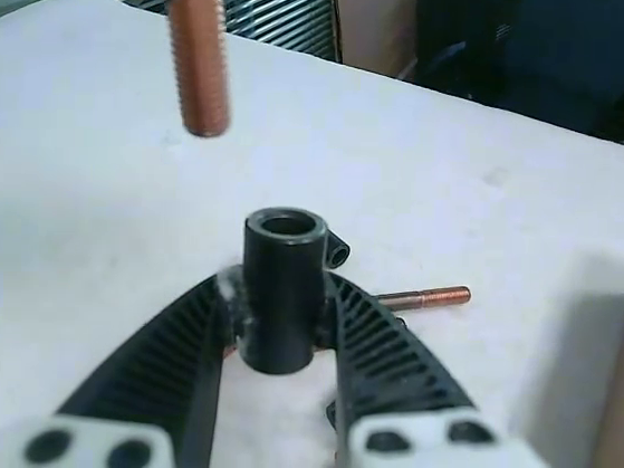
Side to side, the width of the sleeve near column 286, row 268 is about 0.019 meters.
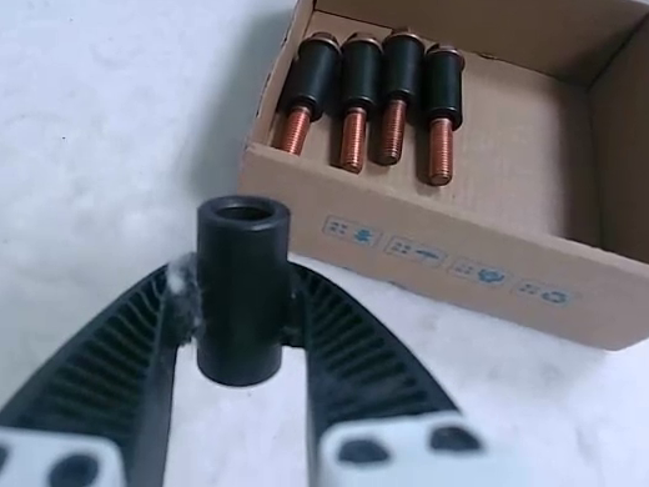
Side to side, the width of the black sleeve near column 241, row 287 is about 0.020 meters.
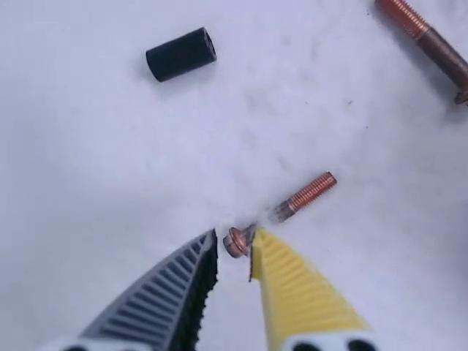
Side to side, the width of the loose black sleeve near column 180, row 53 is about 0.017 meters.
